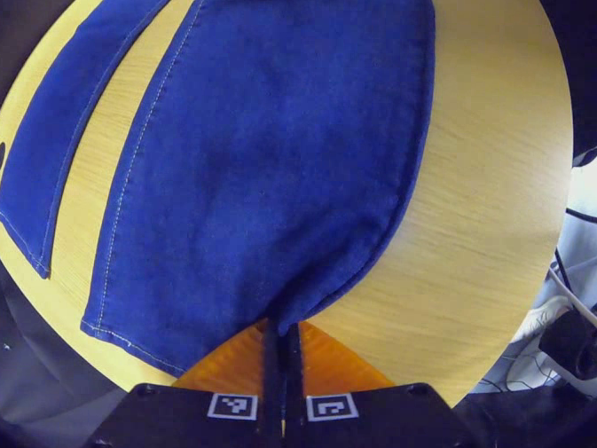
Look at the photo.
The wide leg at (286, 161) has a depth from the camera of 14.7cm.
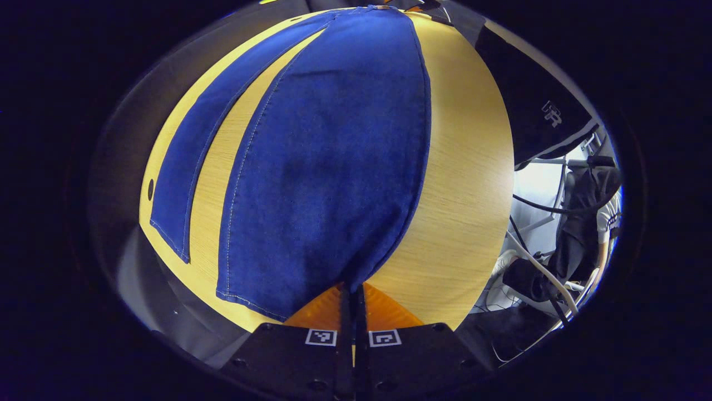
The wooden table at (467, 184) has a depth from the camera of 13.4cm.
